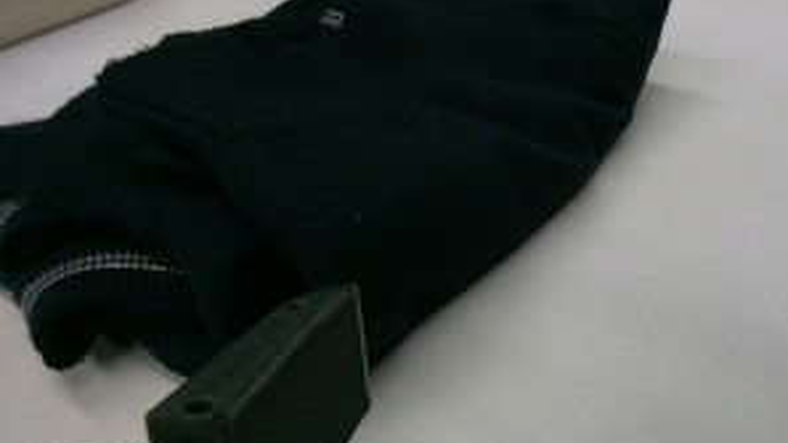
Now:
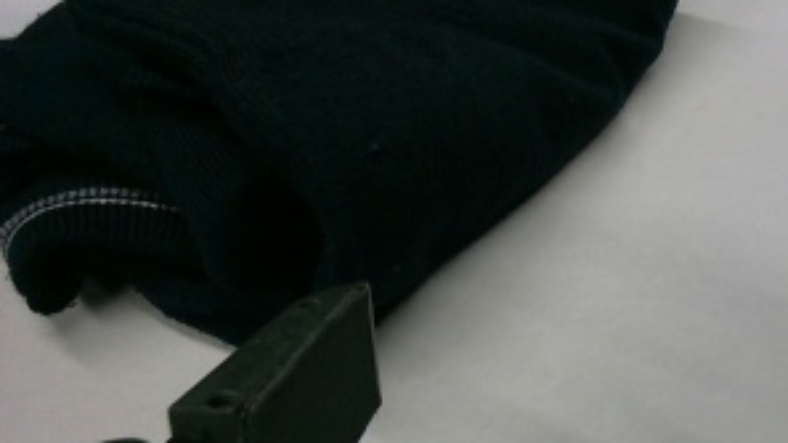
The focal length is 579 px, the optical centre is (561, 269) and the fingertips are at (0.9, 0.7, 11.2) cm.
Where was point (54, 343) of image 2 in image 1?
[65, 397]
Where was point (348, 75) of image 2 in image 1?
[339, 151]
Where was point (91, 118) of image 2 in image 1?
[111, 191]
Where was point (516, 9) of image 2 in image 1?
[493, 87]
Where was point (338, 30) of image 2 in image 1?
[332, 111]
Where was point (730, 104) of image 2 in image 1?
[697, 167]
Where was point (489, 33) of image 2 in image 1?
[469, 109]
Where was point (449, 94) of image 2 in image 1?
[429, 166]
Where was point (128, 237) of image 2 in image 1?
[138, 297]
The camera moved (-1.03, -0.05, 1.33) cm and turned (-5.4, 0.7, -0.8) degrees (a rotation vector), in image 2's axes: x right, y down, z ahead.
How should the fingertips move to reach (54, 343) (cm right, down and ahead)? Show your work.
Match in image 1: (65, 397)
Lens distortion: small
Corrected for the turn = (65, 397) rotated by (5.4, -0.7, 0.8) degrees = (59, 335)
Parallax in y = 335 - 343 = -8 px, too small to triangulate
Estimated depth ≈ 15.6 cm
Right of the camera = (x - centre x) · depth / focal length = (54 - 561) · 15.6 / 579 = -13.7 cm
Down from the camera = (y - centre y) · depth / focal length = (343 - 269) · 15.6 / 579 = 2.0 cm
Offset = (right, down, depth) - fingertips = (-13.7, 2.0, 15.6) - (0.9, 0.7, 11.2) = (-14.6, 1.3, 4.4) cm
Between the fingers? no
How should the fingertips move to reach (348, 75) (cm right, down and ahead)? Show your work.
Match in image 1: (339, 151)
Lens distortion: small
Corrected for the turn = (339, 151) rotated by (5.4, -0.7, 0.8) degrees = (327, 89)
Parallax in x = 327 - 348 = -21 px
Pixels from centre = 327 - 561 = -234 px
Depth = (focal length · move right - pixels from centre · move ahead) / parallax = (579 · (-1.03) - (-234) · 1.33) / (-21) = (-596.37 - (-311.22)) / (-21) = -285.15 / (-21) = 13.6 cm
Right of the camera = (x - centre x) · depth / focal length = (348 - 561) · 13.6 / 579 = -5.0 cm
Down from the camera = (y - centre y) · depth / focal length = (75 - 269) · 13.6 / 579 = -4.6 cm
Offset = (right, down, depth) - fingertips = (-5.0, -4.6, 13.6) - (0.9, 0.7, 11.2) = (-5.9, -5.3, 2.4) cm
Between the fingers? no
